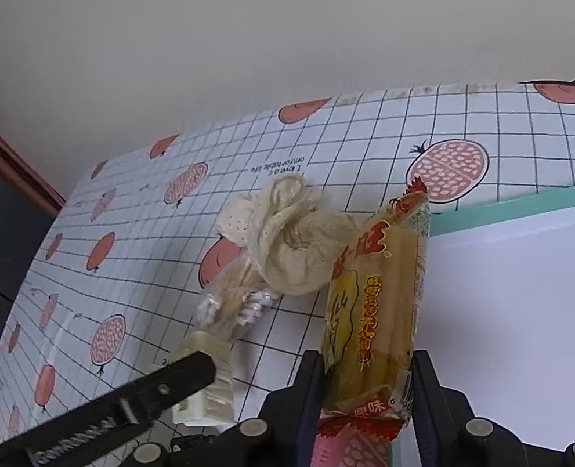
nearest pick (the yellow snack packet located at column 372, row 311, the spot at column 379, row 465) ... yellow snack packet located at column 372, row 311
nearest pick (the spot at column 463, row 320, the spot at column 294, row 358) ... spot at column 463, row 320
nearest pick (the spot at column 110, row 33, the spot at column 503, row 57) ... spot at column 503, row 57
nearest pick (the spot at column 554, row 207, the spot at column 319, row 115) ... spot at column 554, row 207
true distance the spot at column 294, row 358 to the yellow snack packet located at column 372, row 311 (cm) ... 13.3
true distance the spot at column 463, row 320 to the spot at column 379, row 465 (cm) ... 9.7
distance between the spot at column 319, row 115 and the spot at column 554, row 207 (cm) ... 28.1
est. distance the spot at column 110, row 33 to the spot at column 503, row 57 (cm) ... 63.2
